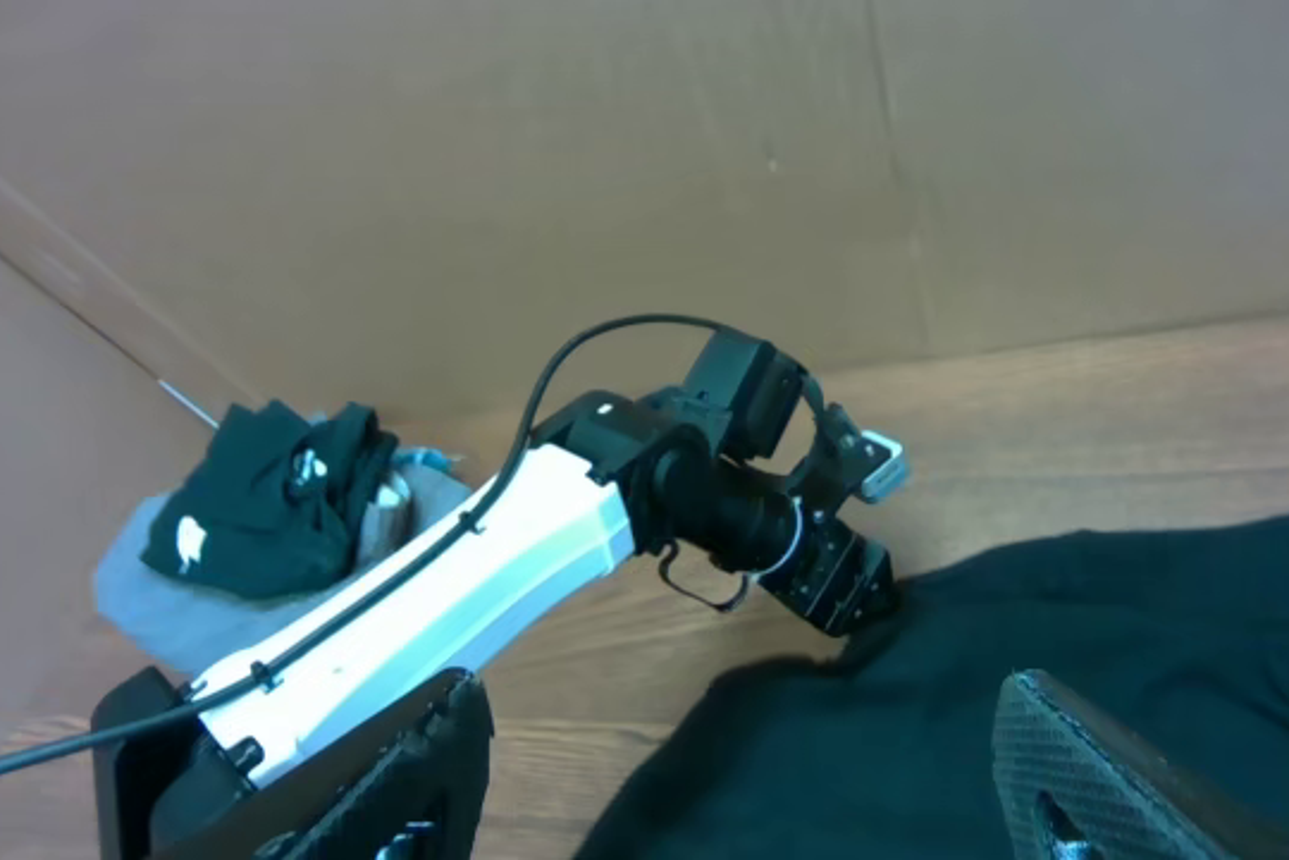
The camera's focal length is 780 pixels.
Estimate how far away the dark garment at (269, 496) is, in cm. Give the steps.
Physical span ≈ 16.9 cm
Opposite edges: (233, 594), (300, 415)
Span in the image = √((300 - 233)² + (594 - 415)²) = 191 px
Distance = focal length × physical span / span in the image = 780 × 16.9 / 191 = 69.0 cm
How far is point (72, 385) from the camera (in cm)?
87.4
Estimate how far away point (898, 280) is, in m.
0.717
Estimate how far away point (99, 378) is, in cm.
90.0
